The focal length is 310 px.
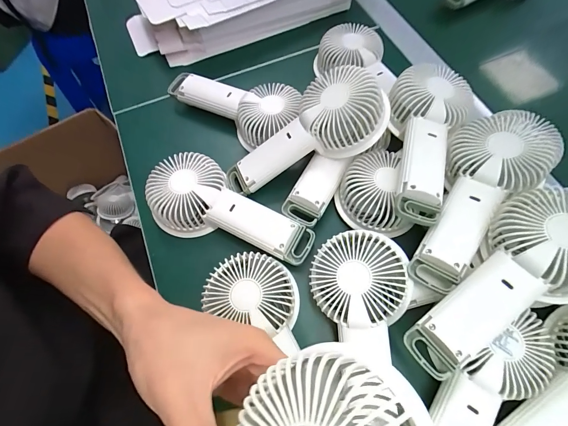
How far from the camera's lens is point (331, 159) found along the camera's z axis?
320 mm

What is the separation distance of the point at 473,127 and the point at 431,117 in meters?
0.038

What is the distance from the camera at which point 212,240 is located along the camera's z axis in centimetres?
33.0

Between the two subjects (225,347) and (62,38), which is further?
(62,38)

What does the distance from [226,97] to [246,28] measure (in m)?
0.139

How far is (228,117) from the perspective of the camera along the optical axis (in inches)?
14.95

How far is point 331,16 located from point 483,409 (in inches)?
19.93

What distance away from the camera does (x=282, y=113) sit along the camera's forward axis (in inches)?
13.38

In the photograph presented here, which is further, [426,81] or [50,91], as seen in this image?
[50,91]

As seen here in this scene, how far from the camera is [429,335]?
0.230m

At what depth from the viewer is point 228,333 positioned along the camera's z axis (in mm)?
189

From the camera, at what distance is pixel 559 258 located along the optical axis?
216mm

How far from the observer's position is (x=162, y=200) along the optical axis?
1.003 feet

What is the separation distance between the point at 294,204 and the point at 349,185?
6.0cm

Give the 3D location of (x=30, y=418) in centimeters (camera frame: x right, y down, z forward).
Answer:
(-17.9, 14.6, 21.6)

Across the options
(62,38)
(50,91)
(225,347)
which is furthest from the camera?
(50,91)

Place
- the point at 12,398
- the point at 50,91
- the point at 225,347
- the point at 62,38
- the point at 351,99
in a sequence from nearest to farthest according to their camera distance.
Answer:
1. the point at 225,347
2. the point at 12,398
3. the point at 351,99
4. the point at 62,38
5. the point at 50,91

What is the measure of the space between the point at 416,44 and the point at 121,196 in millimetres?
826

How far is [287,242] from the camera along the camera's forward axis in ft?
0.956

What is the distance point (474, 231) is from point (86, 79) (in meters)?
1.101

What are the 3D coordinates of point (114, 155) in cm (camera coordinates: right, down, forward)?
(-51.8, -17.7, 93.2)

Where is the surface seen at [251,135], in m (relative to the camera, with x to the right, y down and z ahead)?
(-0.037, -0.090, 0.351)

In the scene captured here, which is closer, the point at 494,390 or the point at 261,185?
the point at 494,390
